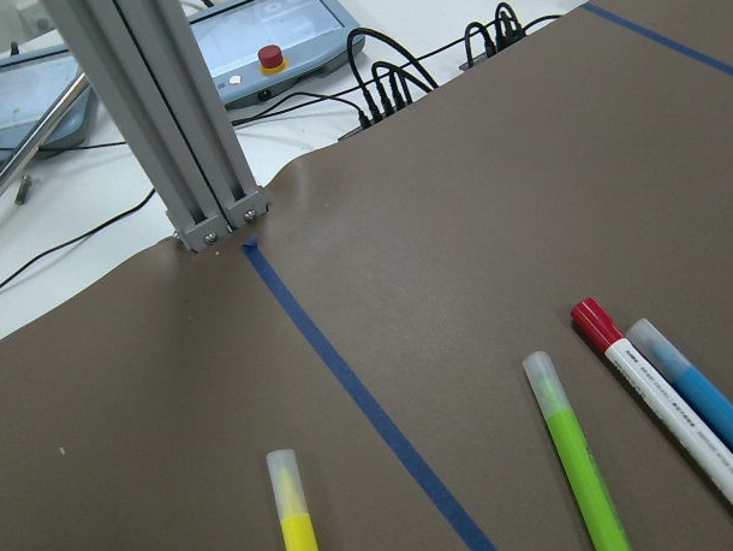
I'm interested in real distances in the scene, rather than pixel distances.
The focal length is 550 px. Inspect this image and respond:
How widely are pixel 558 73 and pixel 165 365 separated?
0.393 m

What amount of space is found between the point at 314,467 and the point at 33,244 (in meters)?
0.470

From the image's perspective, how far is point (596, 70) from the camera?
47.2 cm

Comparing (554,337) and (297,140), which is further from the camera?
(297,140)

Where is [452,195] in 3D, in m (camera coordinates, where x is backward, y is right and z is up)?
(-0.409, 0.063, 0.059)

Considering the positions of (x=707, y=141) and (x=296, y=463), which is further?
(x=707, y=141)

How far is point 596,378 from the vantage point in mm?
311

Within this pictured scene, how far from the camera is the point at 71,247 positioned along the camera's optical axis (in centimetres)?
59.3

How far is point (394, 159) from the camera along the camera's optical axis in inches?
17.38

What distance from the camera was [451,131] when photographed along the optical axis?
0.451 meters

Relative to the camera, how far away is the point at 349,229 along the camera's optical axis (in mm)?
404

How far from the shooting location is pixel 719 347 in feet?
1.020

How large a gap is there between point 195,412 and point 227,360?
3.7 centimetres

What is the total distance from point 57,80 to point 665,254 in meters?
0.764

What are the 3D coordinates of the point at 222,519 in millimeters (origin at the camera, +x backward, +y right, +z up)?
(-294, -76, -129)

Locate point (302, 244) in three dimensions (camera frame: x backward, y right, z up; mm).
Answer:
(-400, -46, 22)

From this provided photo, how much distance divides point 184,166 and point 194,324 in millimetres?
104

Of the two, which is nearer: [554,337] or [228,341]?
[554,337]

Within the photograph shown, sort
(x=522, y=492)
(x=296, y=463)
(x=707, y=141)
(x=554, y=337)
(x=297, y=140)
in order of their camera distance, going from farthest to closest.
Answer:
(x=297, y=140) → (x=707, y=141) → (x=554, y=337) → (x=296, y=463) → (x=522, y=492)

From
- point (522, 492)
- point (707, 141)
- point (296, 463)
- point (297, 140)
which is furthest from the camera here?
point (297, 140)

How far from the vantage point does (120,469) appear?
31.9 centimetres

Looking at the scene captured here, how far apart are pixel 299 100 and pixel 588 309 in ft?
1.562

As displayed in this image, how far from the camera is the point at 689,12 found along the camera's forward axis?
1.652 feet
